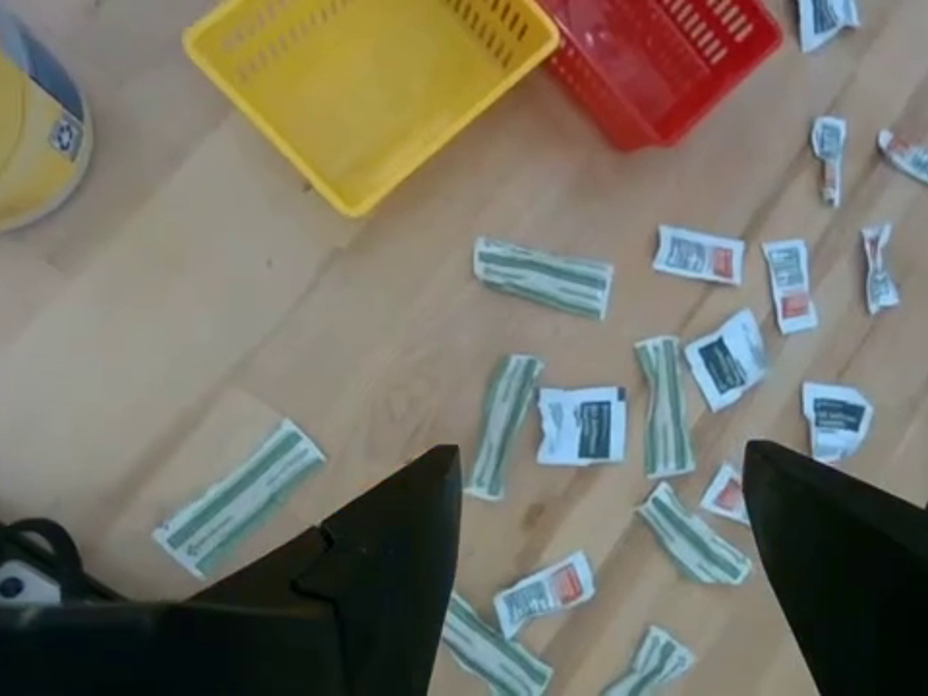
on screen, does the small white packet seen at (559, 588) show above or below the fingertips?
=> Below.
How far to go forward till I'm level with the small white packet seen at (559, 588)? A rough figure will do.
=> 21 cm.
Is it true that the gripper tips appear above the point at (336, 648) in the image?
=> Yes.
